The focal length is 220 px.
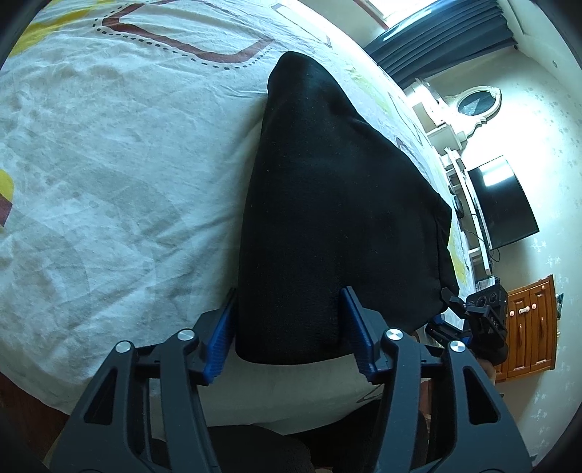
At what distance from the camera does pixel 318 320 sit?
3.93 inches

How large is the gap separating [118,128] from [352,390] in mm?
243

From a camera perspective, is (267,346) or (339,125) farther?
(339,125)

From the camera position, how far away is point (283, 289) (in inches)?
3.82

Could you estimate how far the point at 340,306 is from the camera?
0.108 m

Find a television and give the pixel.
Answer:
(502,207)

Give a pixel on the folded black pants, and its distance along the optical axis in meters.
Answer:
(327, 204), 0.124 meters

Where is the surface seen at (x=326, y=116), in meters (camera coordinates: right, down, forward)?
(0.026, -0.088, 0.149)

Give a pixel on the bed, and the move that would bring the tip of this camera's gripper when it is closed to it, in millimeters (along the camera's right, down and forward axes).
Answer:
[109,182], offset (-91, -61, -48)

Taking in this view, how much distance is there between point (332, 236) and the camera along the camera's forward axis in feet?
0.397

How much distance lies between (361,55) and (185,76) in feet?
3.511

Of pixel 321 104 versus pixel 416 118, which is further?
pixel 416 118

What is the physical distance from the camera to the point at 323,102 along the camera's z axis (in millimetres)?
153

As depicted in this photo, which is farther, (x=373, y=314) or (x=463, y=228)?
(x=463, y=228)

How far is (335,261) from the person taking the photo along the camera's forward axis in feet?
0.388

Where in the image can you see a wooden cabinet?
(531, 324)

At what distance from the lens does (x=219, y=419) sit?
80mm

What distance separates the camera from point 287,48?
0.268m

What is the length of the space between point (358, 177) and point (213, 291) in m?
0.123

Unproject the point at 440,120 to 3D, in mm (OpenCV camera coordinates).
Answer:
(1675, -1282, 1840)
